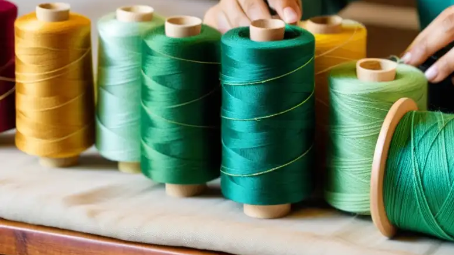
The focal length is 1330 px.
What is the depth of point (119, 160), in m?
1.19
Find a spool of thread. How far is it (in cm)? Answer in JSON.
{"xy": [267, 116], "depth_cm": 108.1}
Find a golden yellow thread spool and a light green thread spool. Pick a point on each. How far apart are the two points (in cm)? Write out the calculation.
Golden yellow thread spool: at (327, 58), depth ≈ 116.0 cm
Light green thread spool: at (121, 83), depth ≈ 117.8 cm
Offset in the image plane ≈ 18.3 cm
Depth offset = 117.8 − 116.0 = 1.8 cm
Straight-line distance = √(offset in the image plane² + depth offset²) = √(18.3² + 1.8²) = 18.4 cm
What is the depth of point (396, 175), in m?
1.05
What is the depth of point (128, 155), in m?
1.18
